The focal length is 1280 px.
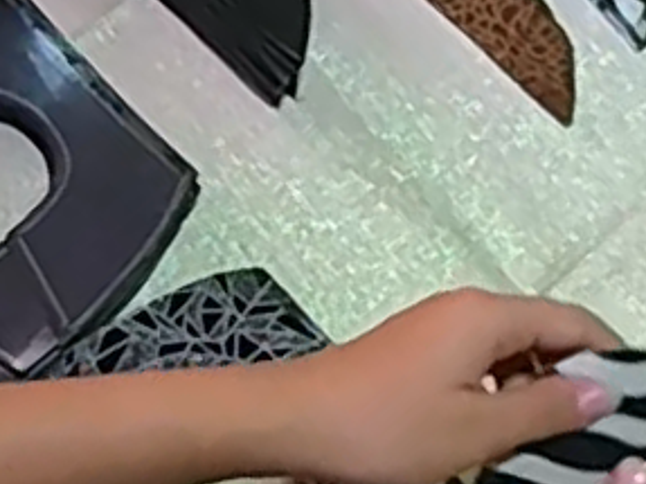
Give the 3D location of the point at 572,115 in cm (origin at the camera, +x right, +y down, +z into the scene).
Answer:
(13.0, -6.6, 68.2)

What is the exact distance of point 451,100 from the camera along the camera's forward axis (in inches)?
26.52

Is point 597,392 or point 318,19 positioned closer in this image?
point 597,392

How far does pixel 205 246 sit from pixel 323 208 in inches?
2.47

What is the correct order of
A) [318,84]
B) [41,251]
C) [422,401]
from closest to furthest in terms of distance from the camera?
[422,401] < [41,251] < [318,84]

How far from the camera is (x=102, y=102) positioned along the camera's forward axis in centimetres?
61.5

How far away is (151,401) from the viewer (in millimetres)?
400

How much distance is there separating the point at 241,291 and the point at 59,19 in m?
0.19

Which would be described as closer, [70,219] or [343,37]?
[70,219]

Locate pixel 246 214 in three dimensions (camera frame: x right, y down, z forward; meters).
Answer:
(-0.039, -0.014, 0.643)

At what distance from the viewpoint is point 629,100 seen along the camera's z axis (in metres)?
0.69

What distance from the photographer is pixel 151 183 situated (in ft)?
1.98

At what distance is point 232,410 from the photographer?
0.40 metres

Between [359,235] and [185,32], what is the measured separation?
140mm

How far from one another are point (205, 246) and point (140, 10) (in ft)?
0.44

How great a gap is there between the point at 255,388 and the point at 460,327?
0.07 metres

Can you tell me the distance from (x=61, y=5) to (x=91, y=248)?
0.15m

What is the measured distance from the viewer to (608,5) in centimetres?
70.0

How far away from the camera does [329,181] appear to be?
2.143 ft

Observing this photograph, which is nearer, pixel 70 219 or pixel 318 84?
pixel 70 219

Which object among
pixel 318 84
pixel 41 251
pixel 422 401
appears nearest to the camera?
pixel 422 401

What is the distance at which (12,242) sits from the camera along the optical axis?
1.953ft

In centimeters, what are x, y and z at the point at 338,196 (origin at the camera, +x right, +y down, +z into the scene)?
(0.8, -2.3, 65.2)
